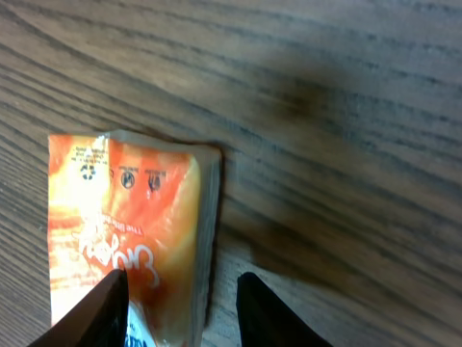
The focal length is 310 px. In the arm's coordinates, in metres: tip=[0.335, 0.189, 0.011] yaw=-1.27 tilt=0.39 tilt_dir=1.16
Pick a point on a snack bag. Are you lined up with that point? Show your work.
Snack bag: pixel (134, 183)
Where the gripper would land: (187, 283)
Offset right in the image ≈ -0.017 m
Offset up in the image ≈ 0.030 m
Image right, in the arm's axes = (cos(yaw), sin(yaw)) = (cos(-1.27), sin(-1.27)) = (0.296, -0.955)
Image up, in the arm's axes = (-sin(yaw), cos(yaw)) = (0.955, 0.296)
Move = offset right · image right + offset up · image up = -0.017 · (0.296, -0.955) + 0.030 · (0.955, 0.296) = (0.024, 0.025) m
New position = tip + move = (0.335, 0.189) + (0.024, 0.025) = (0.359, 0.214) m
Length of the move = √(0.024² + 0.025²) = 0.035 m
Lined up (within 0.02 m)? 0.035 ≥ 0.02, so no
